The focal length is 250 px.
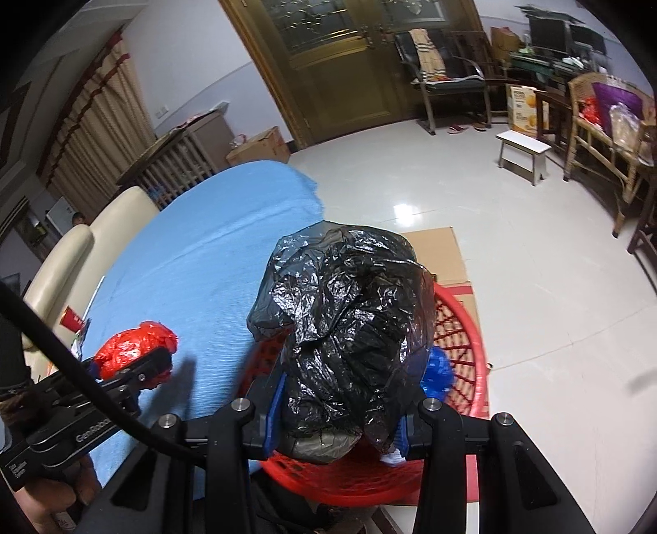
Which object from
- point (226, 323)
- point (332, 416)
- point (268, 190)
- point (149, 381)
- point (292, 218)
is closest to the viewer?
point (332, 416)

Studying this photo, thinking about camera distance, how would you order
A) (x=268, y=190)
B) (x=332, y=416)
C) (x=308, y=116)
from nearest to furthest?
(x=332, y=416)
(x=268, y=190)
(x=308, y=116)

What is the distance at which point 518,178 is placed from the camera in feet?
3.453

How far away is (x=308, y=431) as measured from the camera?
0.088 m

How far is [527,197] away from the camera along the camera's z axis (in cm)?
95.1

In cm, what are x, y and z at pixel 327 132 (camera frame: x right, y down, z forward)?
(-4.5, -159.3, 221.0)

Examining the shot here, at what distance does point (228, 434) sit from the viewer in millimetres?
61

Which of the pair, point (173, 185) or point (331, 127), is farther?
point (331, 127)

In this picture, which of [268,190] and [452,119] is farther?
[452,119]

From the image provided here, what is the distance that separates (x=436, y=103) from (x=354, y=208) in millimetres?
1672

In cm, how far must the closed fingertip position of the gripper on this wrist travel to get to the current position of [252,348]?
9.8

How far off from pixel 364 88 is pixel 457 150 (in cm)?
116.0

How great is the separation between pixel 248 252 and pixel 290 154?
2508 millimetres

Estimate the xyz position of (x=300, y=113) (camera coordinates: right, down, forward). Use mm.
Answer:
(-313, -1732, 2030)

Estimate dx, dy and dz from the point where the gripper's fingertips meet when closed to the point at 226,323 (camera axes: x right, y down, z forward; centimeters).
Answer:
(-10.1, -0.5, 9.6)

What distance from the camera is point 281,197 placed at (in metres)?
0.348

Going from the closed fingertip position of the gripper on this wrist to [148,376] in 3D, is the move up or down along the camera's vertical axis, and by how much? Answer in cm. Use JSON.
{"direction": "down", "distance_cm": 2.4}

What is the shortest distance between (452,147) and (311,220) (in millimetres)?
1746

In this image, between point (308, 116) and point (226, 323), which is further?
point (308, 116)

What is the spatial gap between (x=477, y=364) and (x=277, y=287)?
18.6 cm

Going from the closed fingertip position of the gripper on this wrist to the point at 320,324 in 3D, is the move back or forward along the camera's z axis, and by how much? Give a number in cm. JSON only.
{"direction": "back", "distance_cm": 3.4}

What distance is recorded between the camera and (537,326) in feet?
2.057

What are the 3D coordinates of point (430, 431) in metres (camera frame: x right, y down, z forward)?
(0.031, 0.045, 0.067)

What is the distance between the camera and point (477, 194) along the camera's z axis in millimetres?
1089

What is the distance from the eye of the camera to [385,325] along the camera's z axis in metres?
0.090

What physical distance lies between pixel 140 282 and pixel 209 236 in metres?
0.192

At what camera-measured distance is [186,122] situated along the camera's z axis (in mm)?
1548
